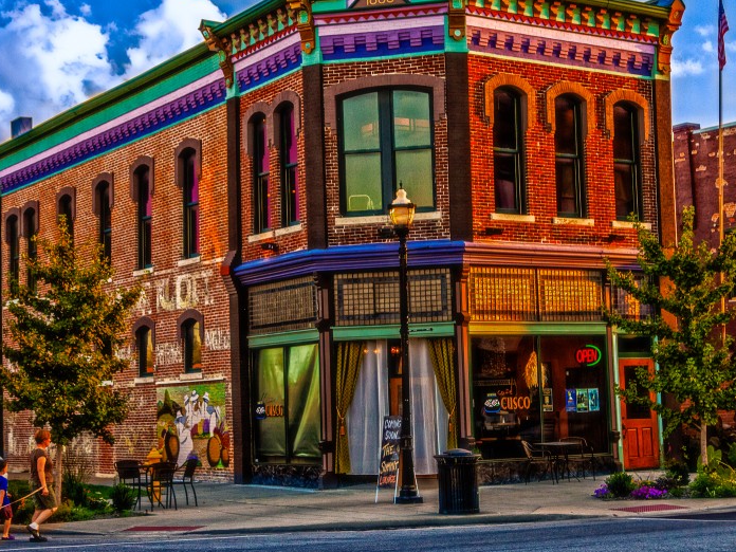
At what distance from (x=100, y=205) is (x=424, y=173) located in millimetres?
12145

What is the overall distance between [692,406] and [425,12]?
9715mm

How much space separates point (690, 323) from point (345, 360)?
7068 millimetres

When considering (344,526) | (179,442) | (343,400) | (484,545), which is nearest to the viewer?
(484,545)

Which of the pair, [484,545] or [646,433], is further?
[646,433]

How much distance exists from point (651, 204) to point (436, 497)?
950cm

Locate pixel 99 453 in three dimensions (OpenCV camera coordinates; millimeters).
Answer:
(-7531, 4977, 33065)

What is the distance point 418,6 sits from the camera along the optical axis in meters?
24.9

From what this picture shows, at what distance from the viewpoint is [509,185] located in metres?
25.6

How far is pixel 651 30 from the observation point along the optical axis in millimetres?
27714

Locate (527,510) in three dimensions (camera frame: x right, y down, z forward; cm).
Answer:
(259, 382, 1940)

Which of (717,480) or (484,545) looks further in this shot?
(717,480)

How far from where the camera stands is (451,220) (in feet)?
80.4

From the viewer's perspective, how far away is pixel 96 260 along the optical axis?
22270 millimetres

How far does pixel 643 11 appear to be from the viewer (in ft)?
89.8

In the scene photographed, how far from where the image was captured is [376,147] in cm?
2503

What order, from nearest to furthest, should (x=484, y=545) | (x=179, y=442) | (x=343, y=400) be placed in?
(x=484, y=545), (x=343, y=400), (x=179, y=442)

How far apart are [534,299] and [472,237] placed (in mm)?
2182

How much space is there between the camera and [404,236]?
21.0 m

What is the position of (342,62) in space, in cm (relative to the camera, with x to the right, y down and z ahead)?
(-55, -455, 2522)

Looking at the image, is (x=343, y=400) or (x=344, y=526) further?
(x=343, y=400)

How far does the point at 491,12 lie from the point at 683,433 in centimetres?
1110

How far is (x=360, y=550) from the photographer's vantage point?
14.1 metres
